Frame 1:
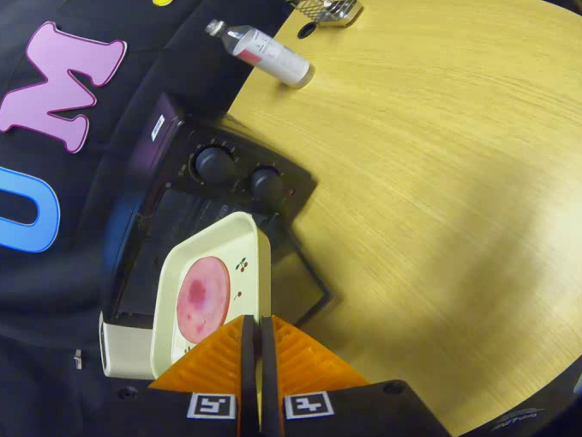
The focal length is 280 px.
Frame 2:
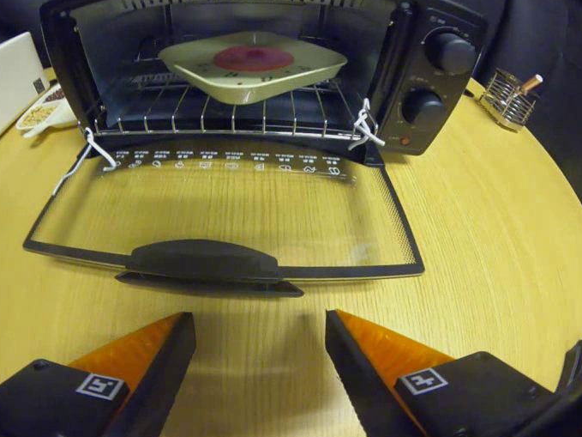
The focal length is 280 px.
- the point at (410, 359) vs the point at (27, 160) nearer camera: point at (410, 359)
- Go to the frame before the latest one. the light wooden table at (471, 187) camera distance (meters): 0.216
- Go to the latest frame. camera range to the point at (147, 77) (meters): 0.245
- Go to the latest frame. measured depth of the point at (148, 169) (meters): 0.238
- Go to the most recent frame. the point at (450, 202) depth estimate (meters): 0.259
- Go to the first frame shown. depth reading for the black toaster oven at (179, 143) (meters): 0.231
